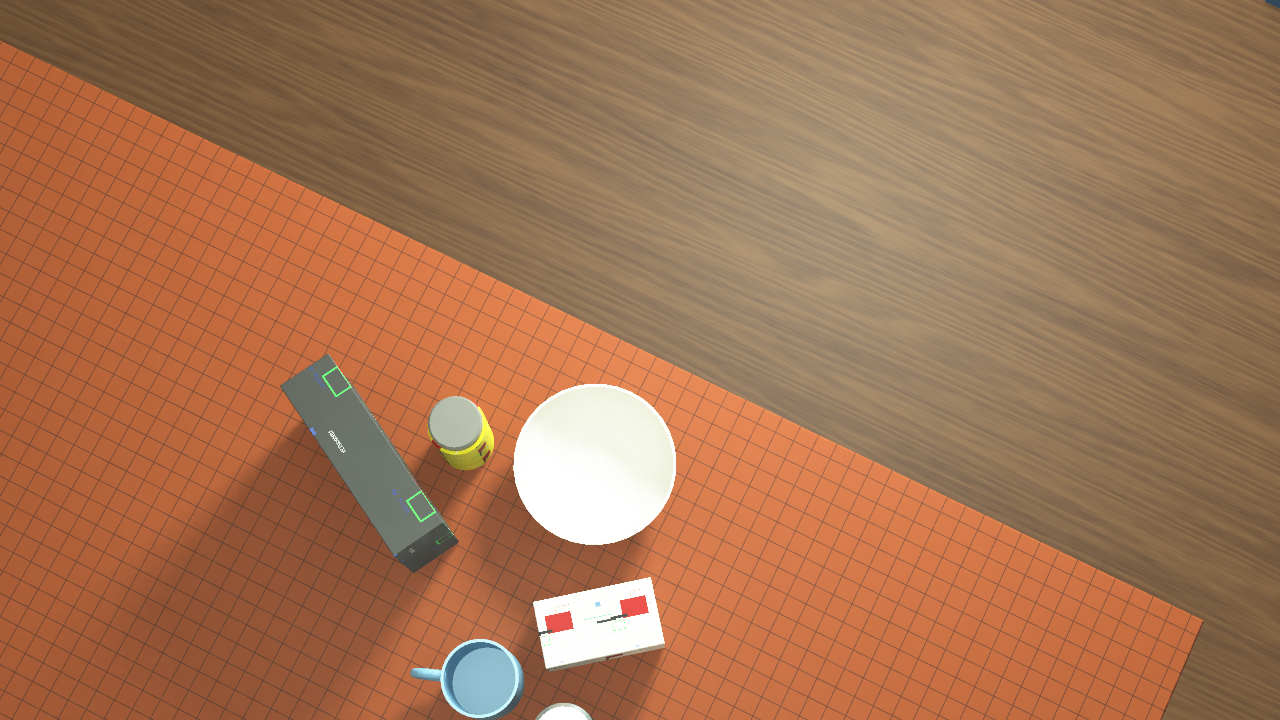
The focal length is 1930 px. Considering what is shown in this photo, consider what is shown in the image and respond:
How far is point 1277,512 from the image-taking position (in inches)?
112.04

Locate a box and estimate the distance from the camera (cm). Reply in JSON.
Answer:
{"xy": [598, 624], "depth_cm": 200.8}

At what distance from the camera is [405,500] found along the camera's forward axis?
1.941 metres

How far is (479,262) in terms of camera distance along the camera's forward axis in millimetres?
2935

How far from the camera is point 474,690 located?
6.751ft

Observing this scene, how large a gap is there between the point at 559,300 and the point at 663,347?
173 mm

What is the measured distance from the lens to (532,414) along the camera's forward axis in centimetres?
206.7

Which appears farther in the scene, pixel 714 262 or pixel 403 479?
pixel 714 262

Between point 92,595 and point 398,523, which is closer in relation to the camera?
point 398,523

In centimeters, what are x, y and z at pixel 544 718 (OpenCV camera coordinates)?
(-9.6, 35.9, 193.5)

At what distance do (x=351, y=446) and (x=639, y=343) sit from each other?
1.003 meters

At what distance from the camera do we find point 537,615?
6.595 feet

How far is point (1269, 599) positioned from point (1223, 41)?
0.863 m

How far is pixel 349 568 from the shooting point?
2.090 m

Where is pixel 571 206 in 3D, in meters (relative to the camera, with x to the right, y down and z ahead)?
(-0.105, -0.234, 2.953)

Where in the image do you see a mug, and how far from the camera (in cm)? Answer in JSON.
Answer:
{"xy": [479, 679], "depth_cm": 206.0}

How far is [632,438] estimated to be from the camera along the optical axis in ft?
6.916

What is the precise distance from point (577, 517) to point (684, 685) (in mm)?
213
